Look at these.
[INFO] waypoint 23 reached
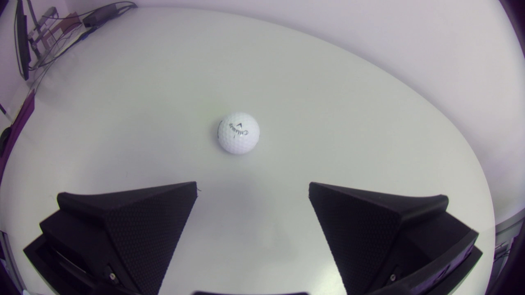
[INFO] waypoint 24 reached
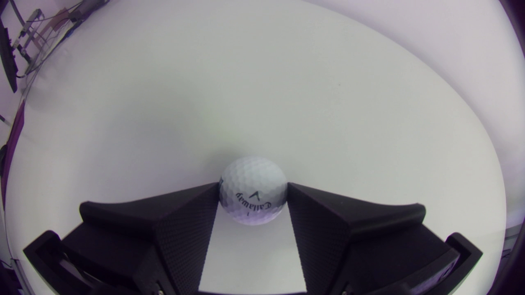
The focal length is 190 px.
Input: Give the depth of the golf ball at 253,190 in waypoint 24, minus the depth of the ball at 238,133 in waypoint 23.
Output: -5.3 cm
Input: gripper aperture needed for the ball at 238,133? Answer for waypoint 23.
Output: 4.1 cm
